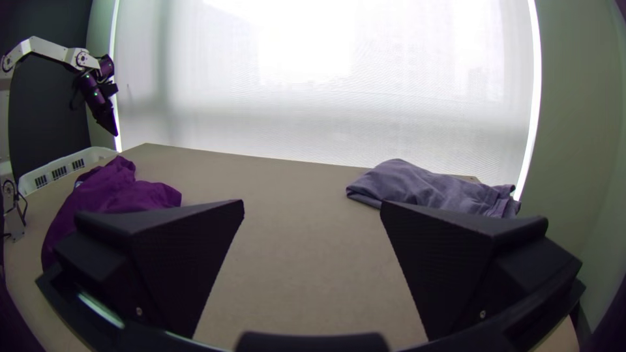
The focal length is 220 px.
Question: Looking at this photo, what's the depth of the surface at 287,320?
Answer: It's 16.9 centimeters away.

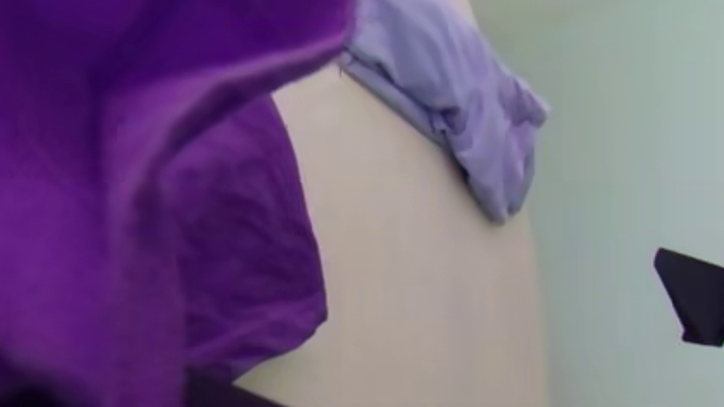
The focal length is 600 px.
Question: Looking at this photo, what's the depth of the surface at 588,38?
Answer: It's 175.5 centimeters away.

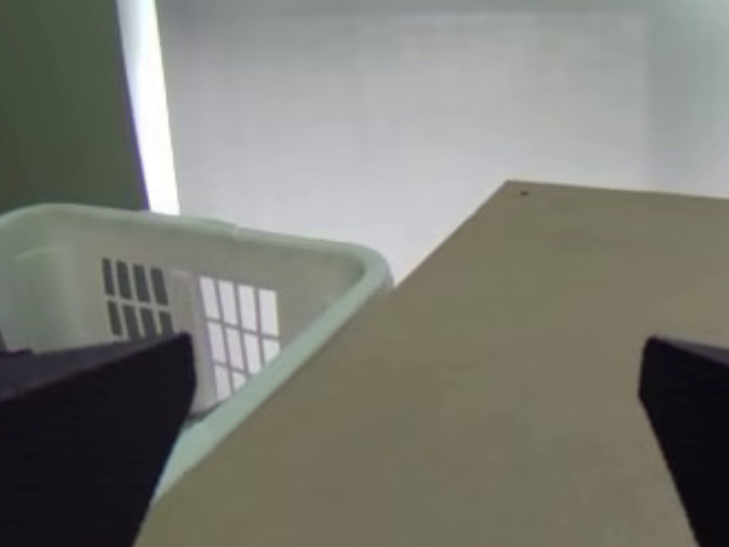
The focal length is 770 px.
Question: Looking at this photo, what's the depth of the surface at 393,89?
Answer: It's 65.0 centimeters away.

